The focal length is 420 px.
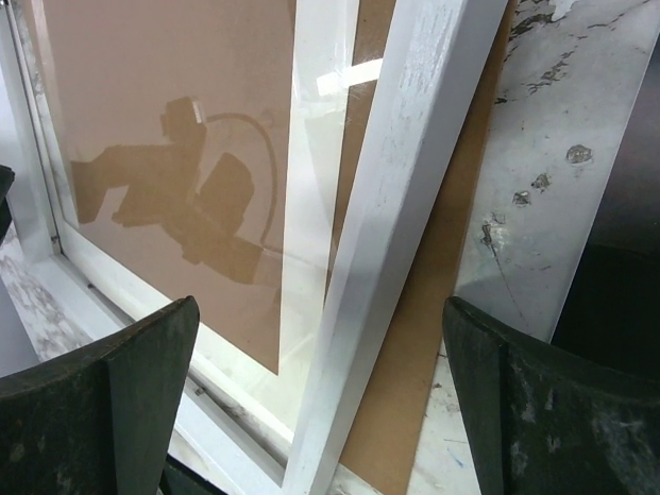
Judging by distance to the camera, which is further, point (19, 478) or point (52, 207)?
point (52, 207)

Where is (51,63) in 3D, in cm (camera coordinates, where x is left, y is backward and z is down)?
(18.3, -27.4, -12.1)

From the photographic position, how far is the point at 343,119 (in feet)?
0.49

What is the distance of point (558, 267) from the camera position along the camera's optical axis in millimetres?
121

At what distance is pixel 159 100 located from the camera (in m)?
0.22

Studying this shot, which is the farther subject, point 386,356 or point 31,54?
point 31,54

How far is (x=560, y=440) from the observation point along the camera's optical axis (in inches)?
2.73

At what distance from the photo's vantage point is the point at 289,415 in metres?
0.24

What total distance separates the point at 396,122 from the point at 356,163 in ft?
0.11

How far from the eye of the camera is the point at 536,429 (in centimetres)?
7.8

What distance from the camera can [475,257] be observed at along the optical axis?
0.444 ft

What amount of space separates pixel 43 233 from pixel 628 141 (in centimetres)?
43.1

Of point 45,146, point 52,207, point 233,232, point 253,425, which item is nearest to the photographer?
point 233,232

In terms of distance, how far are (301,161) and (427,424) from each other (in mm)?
123

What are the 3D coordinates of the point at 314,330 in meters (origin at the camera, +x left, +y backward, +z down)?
(0.008, -0.200, 0.040)

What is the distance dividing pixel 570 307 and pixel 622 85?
62mm

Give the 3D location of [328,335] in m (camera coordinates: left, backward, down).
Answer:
(0.000, -0.177, 0.037)

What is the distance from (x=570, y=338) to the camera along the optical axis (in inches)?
4.95

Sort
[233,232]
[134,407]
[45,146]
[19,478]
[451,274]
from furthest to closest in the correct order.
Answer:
[45,146] → [233,232] → [451,274] → [134,407] → [19,478]

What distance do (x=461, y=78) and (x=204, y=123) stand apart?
5.19 inches

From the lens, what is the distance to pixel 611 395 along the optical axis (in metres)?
0.06

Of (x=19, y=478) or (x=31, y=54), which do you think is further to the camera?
(x=31, y=54)

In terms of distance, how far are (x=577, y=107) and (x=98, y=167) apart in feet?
0.95
